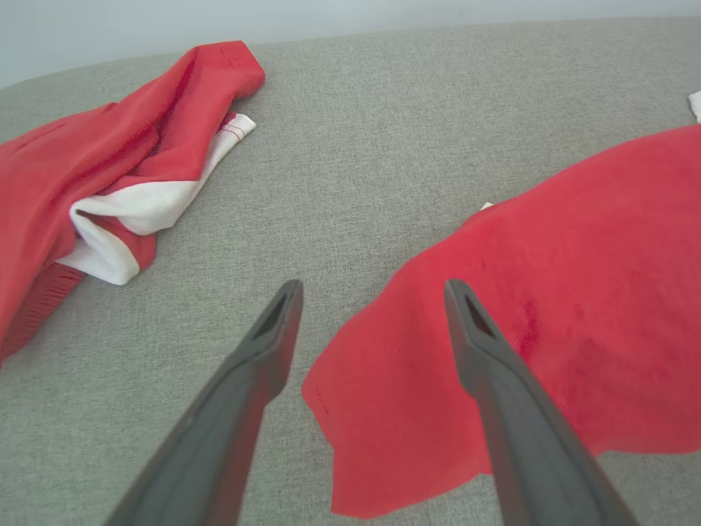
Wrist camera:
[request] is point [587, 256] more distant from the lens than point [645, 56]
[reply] no
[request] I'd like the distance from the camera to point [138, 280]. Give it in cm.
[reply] around 19.5 centimeters
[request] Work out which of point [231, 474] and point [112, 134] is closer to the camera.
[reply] point [231, 474]
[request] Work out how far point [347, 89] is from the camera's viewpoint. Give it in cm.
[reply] around 25.0 centimeters
